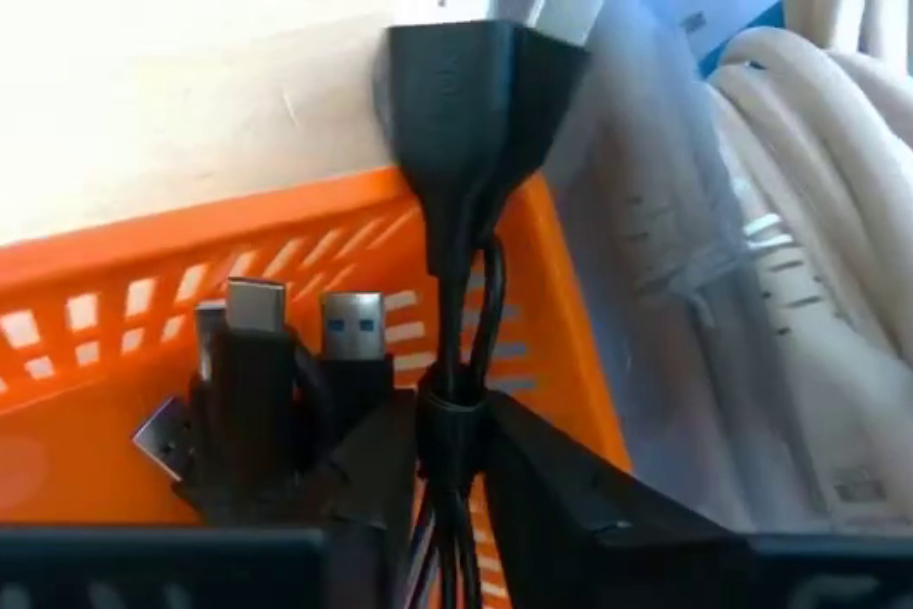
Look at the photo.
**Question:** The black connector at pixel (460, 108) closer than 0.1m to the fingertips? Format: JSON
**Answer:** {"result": true}

